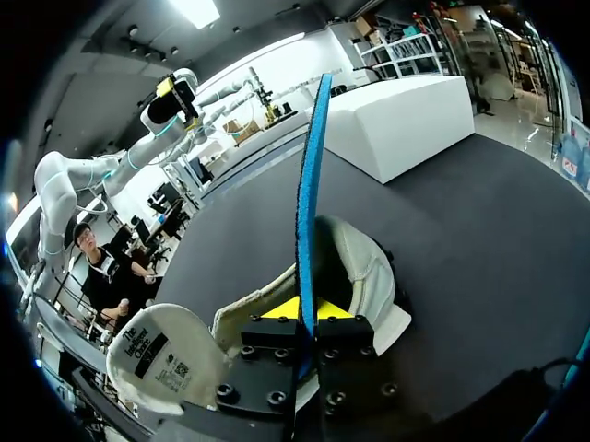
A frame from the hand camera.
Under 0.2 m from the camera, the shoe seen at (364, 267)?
yes
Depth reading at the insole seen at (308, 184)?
The camera is 0.090 m from the insole seen at (308, 184).
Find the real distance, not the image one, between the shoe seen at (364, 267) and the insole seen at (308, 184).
Looks like 0.057 m.
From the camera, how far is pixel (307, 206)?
Looks like 0.089 m.
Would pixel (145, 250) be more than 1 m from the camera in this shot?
yes
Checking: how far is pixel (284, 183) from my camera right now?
0.531 m.
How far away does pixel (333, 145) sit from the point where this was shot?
It's about 0.470 m away.
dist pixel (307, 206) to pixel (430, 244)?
Estimated: 0.181 m.
